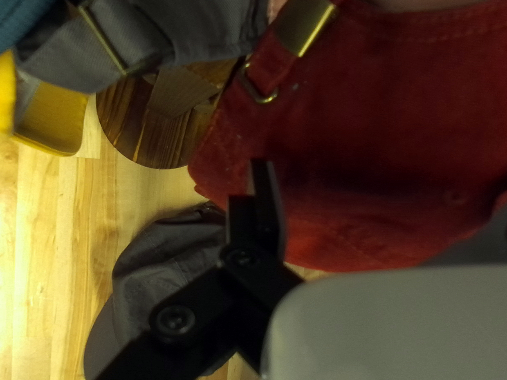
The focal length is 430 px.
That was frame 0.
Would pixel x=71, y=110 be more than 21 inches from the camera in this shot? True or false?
False
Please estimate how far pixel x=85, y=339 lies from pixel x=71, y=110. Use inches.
12.6
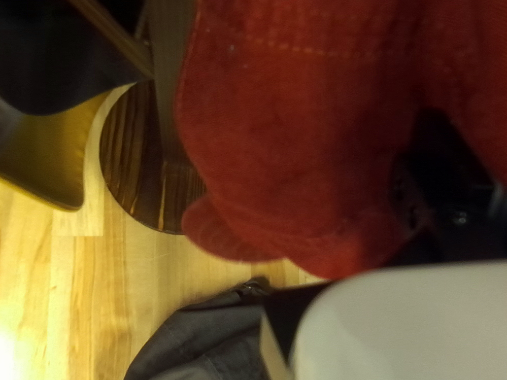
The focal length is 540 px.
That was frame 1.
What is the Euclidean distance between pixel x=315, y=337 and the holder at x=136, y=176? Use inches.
17.0
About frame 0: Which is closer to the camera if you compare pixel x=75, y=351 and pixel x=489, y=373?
pixel x=489, y=373
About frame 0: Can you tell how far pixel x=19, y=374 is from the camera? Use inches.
20.1
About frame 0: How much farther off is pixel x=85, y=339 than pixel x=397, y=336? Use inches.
18.0
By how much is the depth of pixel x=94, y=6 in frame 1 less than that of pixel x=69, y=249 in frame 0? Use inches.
11.9
